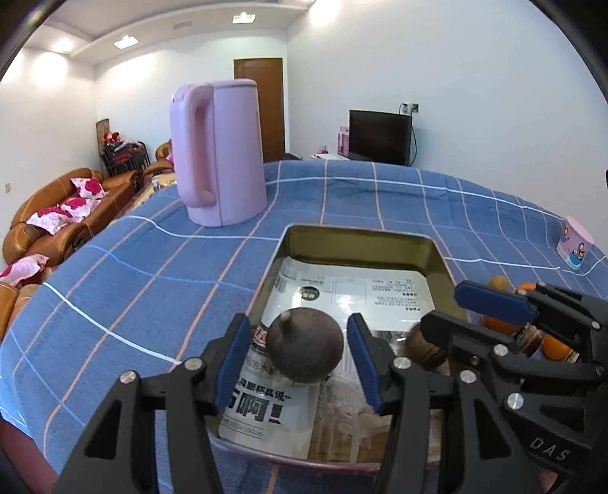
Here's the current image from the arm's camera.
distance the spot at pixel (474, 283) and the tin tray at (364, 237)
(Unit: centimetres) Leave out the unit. 12.1
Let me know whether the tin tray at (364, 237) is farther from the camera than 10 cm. Yes.
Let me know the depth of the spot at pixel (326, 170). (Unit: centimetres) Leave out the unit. 39.4
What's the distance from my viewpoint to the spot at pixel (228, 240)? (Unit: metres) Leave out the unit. 0.292
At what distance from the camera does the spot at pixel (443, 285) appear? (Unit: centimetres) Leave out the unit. 16.9
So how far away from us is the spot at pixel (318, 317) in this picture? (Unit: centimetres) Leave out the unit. 13.1
